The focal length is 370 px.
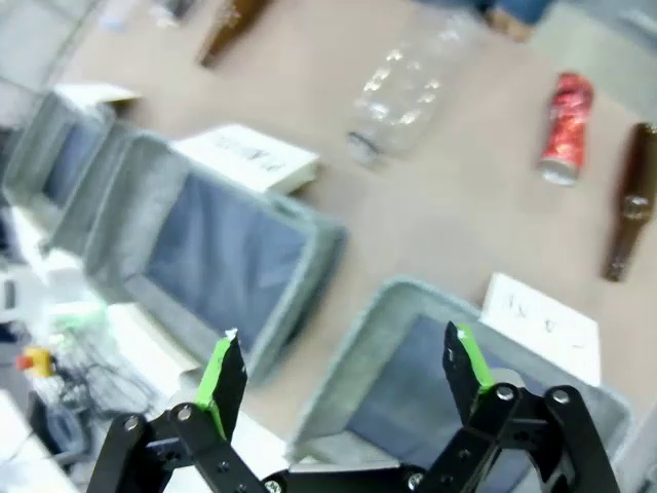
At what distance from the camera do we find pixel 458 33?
42.2 centimetres

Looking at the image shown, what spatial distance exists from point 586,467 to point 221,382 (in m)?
0.112

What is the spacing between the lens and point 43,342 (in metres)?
0.567

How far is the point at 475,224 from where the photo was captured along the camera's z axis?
1.274 feet

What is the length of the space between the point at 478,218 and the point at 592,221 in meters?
0.135

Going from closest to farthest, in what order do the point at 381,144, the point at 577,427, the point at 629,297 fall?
1. the point at 577,427
2. the point at 629,297
3. the point at 381,144

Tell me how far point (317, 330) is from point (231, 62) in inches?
18.35

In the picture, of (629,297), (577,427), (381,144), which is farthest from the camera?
(381,144)

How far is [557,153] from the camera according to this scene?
0.346 metres

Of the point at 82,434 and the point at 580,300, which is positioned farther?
the point at 82,434

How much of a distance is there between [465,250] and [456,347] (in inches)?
11.06

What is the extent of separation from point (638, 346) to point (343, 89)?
48.6 centimetres

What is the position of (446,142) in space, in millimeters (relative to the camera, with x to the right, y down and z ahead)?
(146, -137, 414)

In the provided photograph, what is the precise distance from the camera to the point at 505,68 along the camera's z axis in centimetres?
39.5

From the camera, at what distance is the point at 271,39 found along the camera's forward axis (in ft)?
1.789

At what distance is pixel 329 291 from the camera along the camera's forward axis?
17.45 inches

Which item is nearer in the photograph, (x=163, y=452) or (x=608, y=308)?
(x=163, y=452)

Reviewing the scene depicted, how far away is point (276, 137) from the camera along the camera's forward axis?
0.506 m

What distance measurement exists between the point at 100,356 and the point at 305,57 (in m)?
0.608

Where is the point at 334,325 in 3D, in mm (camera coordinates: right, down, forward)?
(14, 79, 435)

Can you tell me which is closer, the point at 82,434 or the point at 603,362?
the point at 603,362

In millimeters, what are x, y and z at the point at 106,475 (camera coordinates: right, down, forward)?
(-55, 55, 72)

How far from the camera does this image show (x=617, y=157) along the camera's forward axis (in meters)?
0.328
